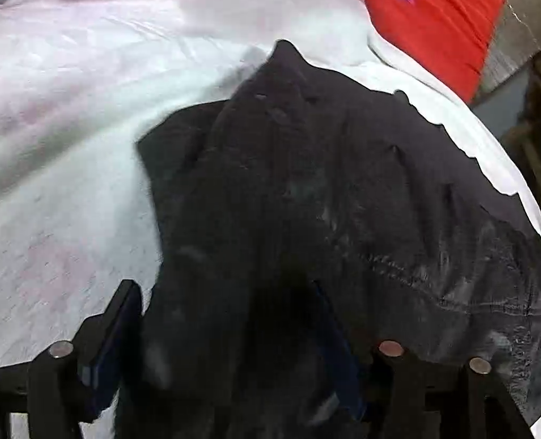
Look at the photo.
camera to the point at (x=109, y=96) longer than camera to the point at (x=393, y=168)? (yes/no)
No
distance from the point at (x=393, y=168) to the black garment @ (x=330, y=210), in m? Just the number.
0.077
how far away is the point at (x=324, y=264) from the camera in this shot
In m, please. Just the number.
0.138
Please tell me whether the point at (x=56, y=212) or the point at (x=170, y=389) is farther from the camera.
point at (x=56, y=212)
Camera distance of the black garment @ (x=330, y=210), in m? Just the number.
0.152
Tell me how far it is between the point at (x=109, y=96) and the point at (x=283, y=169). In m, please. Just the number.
0.118
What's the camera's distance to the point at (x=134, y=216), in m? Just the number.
0.152
